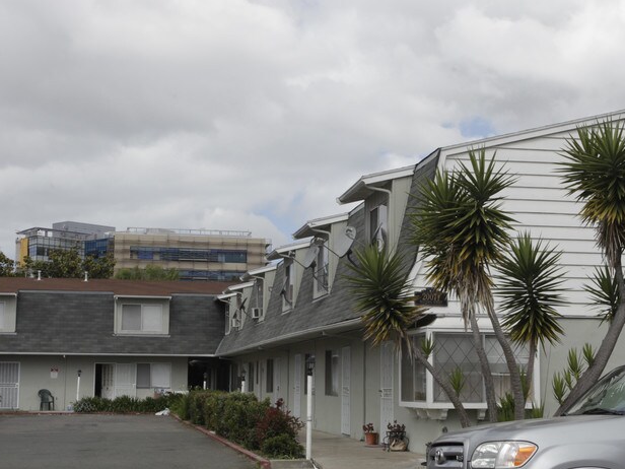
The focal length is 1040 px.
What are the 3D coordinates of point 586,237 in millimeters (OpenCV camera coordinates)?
(5016, 45, 18890)

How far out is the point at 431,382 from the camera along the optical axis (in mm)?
17838

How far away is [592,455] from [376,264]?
5686 mm

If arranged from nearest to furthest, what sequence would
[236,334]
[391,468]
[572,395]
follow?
[572,395], [391,468], [236,334]

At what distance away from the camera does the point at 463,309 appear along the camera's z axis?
13.5m

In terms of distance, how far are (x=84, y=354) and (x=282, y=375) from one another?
13.0 metres

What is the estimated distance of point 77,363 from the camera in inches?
1721

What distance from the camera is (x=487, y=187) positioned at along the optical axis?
12339 millimetres

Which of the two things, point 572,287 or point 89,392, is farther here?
point 89,392

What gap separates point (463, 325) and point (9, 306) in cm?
2978

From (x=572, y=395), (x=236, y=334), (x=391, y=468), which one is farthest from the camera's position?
(x=236, y=334)

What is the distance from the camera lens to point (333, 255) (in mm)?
24313

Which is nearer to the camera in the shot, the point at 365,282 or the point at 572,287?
the point at 365,282

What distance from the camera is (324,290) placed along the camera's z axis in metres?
24.8

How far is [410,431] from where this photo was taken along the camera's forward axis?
765 inches

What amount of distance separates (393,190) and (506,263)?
776 cm

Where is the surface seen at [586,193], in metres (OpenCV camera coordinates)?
(3.28, -0.49, 12.38)

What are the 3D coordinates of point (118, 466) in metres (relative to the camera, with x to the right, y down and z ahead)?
(-3.33, 3.98, 18.00)

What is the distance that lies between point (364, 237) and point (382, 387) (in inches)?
130

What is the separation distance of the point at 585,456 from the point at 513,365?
4.33 metres

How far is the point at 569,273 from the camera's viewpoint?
1868 cm

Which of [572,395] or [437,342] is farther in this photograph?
[437,342]

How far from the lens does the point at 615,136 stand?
40.0 ft
